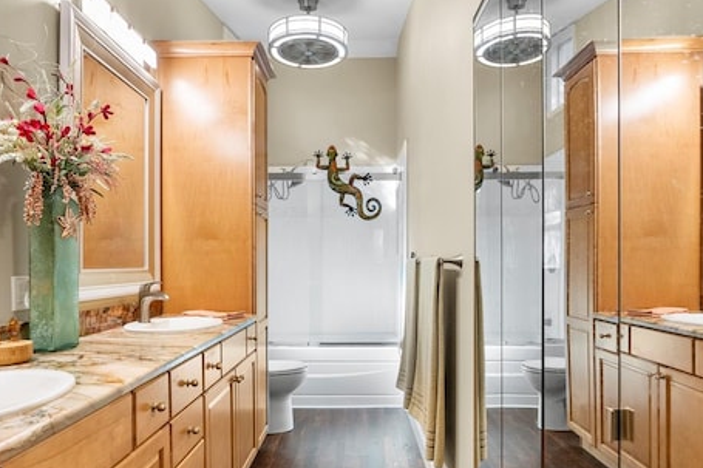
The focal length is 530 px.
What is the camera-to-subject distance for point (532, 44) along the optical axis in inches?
53.1

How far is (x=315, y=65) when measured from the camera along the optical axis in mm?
3837

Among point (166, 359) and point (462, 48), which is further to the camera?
point (462, 48)

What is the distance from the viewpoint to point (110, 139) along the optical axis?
7.82ft

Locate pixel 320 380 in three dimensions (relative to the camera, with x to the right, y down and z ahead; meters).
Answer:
(-0.24, 1.16, 4.10)

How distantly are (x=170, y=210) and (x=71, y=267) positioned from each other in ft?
3.79

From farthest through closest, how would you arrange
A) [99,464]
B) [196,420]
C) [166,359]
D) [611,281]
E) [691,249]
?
[196,420] > [166,359] > [99,464] > [611,281] > [691,249]

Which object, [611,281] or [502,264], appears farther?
[502,264]

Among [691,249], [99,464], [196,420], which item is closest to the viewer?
[691,249]

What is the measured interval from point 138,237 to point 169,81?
35.9 inches

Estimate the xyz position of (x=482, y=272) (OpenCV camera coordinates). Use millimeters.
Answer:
(439, 131, 1756)

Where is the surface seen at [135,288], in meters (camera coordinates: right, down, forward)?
(-1.04, 0.26, 2.55)

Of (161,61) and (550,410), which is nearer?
(550,410)

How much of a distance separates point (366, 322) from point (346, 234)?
76cm

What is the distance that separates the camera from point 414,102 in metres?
3.36

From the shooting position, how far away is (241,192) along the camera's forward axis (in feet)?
9.55

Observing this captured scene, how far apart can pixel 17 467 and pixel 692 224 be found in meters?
1.06

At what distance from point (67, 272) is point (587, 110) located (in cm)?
162

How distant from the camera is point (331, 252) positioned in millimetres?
4451

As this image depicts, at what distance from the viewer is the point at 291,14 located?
3.81 m

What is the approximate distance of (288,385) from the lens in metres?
3.45

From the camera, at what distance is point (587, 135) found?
37.6 inches

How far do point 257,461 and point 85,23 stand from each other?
7.73 feet
